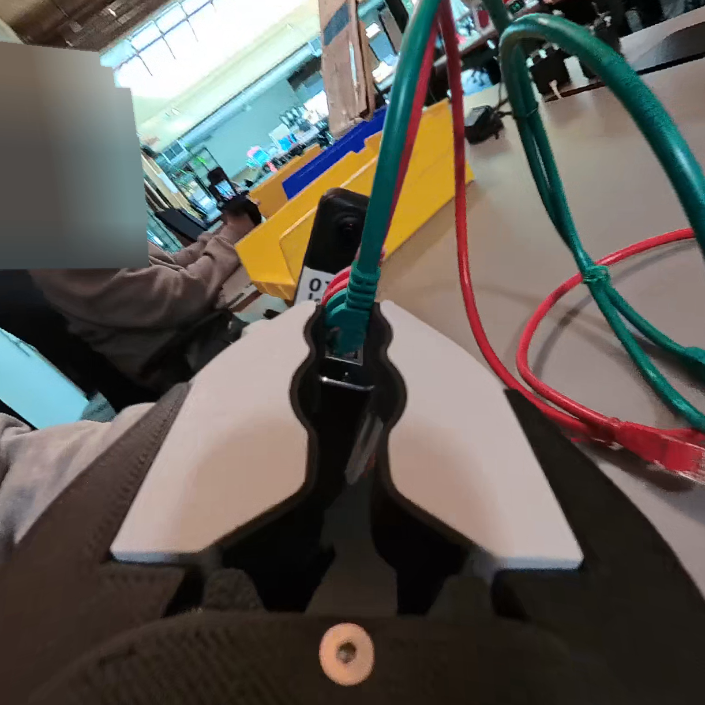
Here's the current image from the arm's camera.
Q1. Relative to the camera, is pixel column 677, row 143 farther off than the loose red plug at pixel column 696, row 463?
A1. No

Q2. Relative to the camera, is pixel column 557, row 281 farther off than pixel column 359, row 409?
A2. Yes

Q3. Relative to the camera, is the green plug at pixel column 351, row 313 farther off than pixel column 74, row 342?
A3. No

